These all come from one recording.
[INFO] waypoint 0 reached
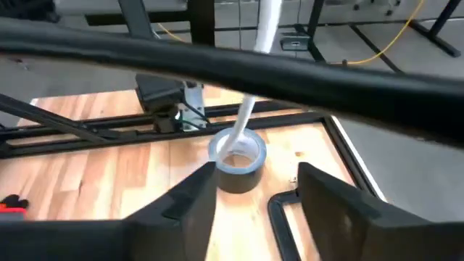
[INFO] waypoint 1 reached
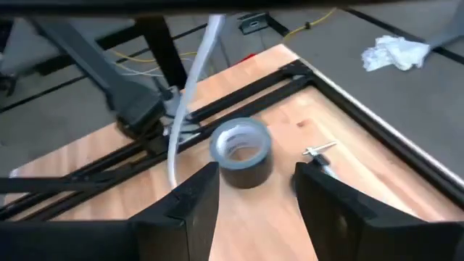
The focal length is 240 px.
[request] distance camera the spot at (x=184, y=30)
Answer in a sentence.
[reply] In this image, the depth of the spot at (x=184, y=30) is roughly 2.50 metres.
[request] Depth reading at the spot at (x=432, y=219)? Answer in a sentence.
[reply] The spot at (x=432, y=219) is at a depth of 0.33 metres.
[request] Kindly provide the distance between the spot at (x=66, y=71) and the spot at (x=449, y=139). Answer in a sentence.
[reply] The distance separating the spot at (x=66, y=71) and the spot at (x=449, y=139) is roughly 3.15 metres.
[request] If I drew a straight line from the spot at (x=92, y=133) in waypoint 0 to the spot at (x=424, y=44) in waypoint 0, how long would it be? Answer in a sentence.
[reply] In the real scene, the spot at (x=92, y=133) in waypoint 0 and the spot at (x=424, y=44) in waypoint 0 are separated by 3.07 metres, point to point.
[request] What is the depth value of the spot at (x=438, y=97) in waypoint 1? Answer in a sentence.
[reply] The depth of the spot at (x=438, y=97) in waypoint 1 is 1.38 metres.
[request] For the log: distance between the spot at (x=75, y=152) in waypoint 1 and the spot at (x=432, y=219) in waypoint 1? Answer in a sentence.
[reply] The straight-line distance between the spot at (x=75, y=152) in waypoint 1 and the spot at (x=432, y=219) in waypoint 1 is 0.71 metres.
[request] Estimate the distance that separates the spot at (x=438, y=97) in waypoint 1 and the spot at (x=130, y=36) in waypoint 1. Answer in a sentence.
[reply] A string stretched from the spot at (x=438, y=97) in waypoint 1 to the spot at (x=130, y=36) in waypoint 1 would measure 1.67 metres.
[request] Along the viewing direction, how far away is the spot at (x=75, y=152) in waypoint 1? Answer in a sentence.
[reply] From where the picture was taken, the spot at (x=75, y=152) in waypoint 1 is about 0.56 metres away.
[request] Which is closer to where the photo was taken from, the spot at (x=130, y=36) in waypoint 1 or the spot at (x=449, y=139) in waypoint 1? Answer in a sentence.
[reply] Of the spot at (x=130, y=36) in waypoint 1 and the spot at (x=449, y=139) in waypoint 1, the lower depth value goes to the spot at (x=130, y=36) in waypoint 1.
